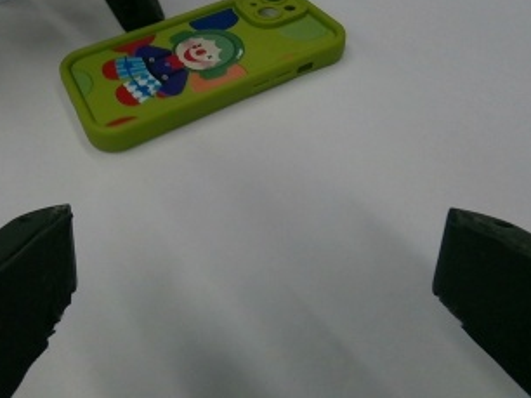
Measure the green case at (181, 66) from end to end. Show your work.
Physical span ≈ 14.8 cm
Opposite edges: (77, 110), (318, 9)
Apparent span = sqrt((318 - 77)^2 + (110 - 9)^2) = 261 px
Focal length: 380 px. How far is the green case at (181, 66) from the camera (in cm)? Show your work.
Depth = focal length * physical span / apparent span = 380 * 14.8 / 261 = 21.5 cm
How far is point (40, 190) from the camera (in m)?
0.174
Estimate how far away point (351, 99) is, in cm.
19.5
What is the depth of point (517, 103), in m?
0.185
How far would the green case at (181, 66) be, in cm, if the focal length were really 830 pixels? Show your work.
Depth = focal length * physical span / apparent span = 830 * 14.8 / 261 = 47.1 cm
